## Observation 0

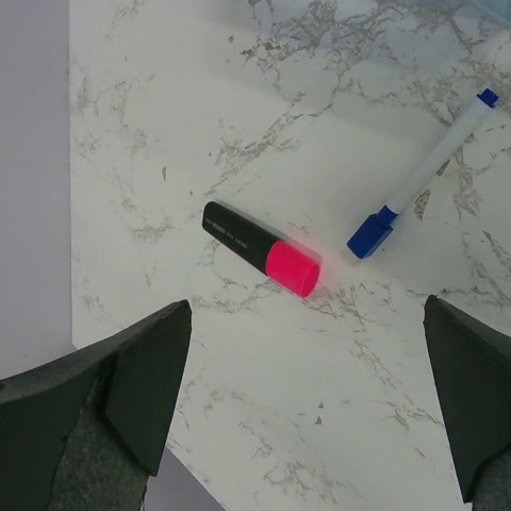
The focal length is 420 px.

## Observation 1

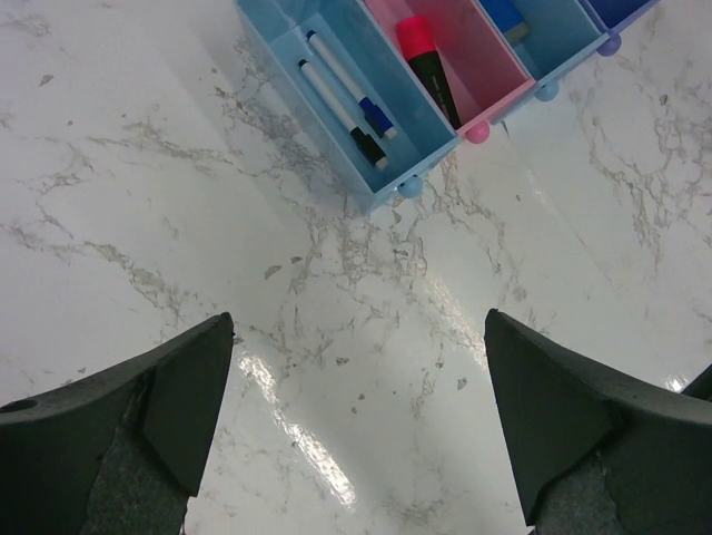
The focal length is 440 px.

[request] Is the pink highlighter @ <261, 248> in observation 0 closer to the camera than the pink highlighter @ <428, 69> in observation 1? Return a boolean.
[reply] True
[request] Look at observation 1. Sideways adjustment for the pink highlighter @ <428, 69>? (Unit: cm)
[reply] Right 5.8 cm
